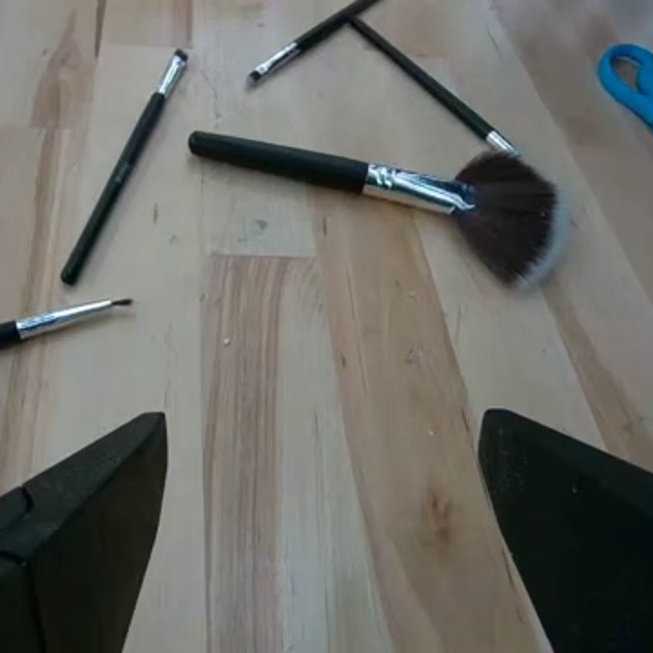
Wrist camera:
| horizontal and vertical end effector correction for the fluffy black brush seen at (503, 200) | 7.9 cm right, 2.6 cm up |
| end effector to the fluffy black brush seen at (503, 200) axial | 13.5 cm |
